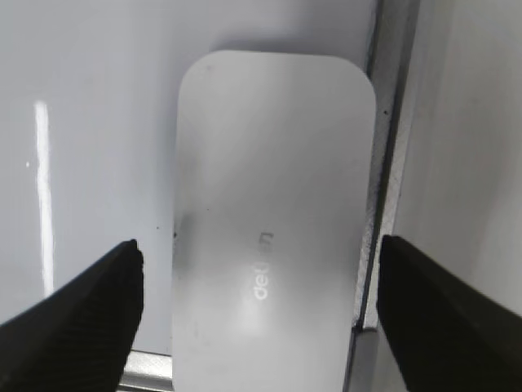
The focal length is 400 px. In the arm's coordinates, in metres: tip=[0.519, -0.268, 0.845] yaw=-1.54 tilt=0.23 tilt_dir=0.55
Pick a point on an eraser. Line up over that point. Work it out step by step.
Eraser: at (273, 220)
Spot straight below the gripper: (263, 243)
Offset right in the image ≈ 0.003 m
Offset up in the image ≈ 0.008 m
Image right, in the arm's axes = (cos(yaw), sin(yaw)) = (cos(-1.54), sin(-1.54)) = (0.031, -1.000)
Image up, in the arm's axes = (-sin(yaw), cos(yaw)) = (1.000, 0.031)
Move = offset right × image right + offset up × image up = 0.003 × (0.031, -1.000) + 0.008 × (1.000, 0.031) = (0.008, -0.003) m
New position = tip + move = (0.519, -0.268) + (0.008, -0.003) = (0.527, -0.271) m
Length of the move = √(0.008² + (-0.003)²) = 0.009 m
Lined up before the move (within 0.02 m)? 0.009 < 0.02, so yes
